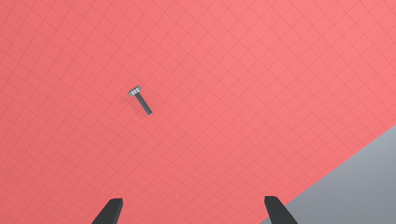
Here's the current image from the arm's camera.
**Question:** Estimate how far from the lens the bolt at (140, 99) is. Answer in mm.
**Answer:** Close to 215 millimeters.

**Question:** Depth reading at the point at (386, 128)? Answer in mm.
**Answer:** About 226 millimeters from the camera.

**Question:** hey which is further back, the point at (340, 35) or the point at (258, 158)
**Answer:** The point at (258, 158), by depth.

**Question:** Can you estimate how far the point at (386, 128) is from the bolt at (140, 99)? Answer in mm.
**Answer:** Roughly 223 millimeters.

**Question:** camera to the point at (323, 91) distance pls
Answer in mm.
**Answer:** Close to 215 millimeters.

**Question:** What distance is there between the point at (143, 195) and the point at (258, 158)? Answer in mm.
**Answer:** About 127 millimeters.

